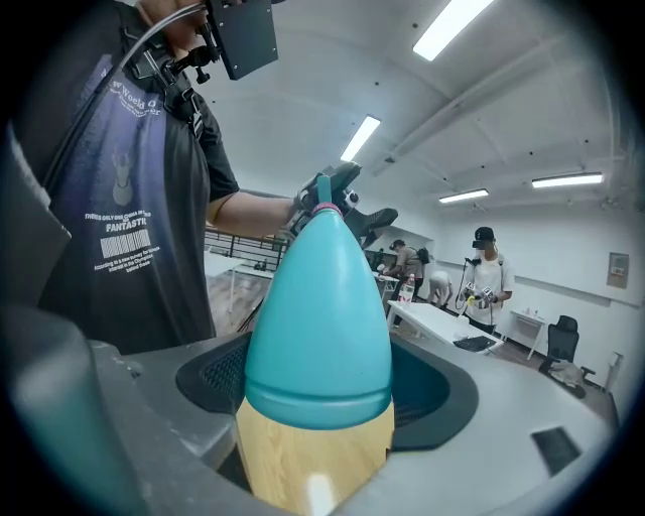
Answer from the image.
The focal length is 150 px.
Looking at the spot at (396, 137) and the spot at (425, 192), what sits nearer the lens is the spot at (396, 137).
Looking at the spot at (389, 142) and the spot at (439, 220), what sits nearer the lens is the spot at (389, 142).
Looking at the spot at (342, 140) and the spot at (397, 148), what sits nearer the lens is the spot at (397, 148).
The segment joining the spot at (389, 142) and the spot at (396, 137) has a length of 27 cm.
